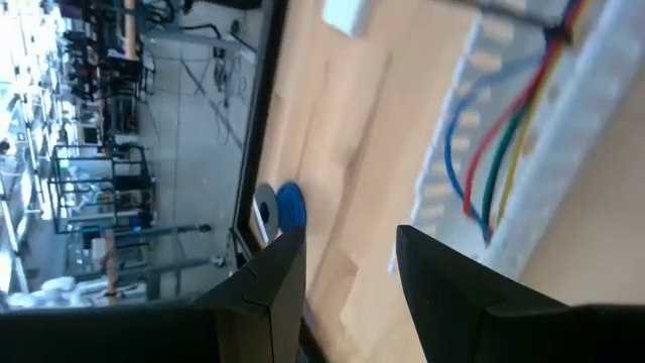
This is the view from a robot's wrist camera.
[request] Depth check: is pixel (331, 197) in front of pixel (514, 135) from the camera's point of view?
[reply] nope
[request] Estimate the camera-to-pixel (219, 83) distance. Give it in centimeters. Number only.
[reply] 293.2
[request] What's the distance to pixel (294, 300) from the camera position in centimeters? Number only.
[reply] 8.2
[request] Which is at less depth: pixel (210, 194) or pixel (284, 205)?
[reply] pixel (284, 205)
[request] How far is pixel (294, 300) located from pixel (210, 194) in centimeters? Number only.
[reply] 336.9
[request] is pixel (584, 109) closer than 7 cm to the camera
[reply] nope
